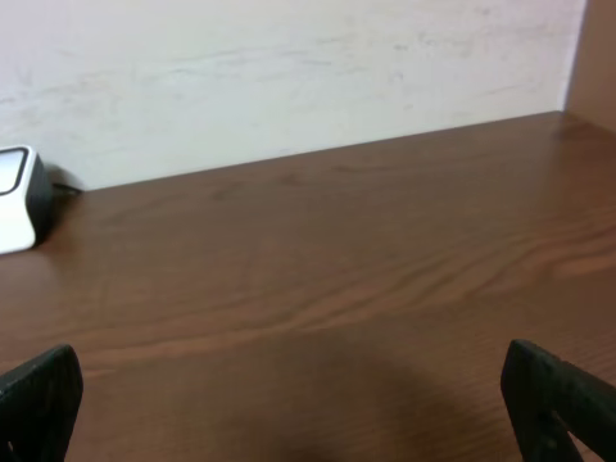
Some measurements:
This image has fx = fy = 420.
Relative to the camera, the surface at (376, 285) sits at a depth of 36 centimeters.
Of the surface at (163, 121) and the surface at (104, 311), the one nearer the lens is the surface at (104, 311).
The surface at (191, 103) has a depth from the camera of 53 centimeters.
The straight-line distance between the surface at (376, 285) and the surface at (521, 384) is 27 centimeters.
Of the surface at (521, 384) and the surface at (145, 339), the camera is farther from the surface at (145, 339).
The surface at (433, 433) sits 25 centimeters from the camera.
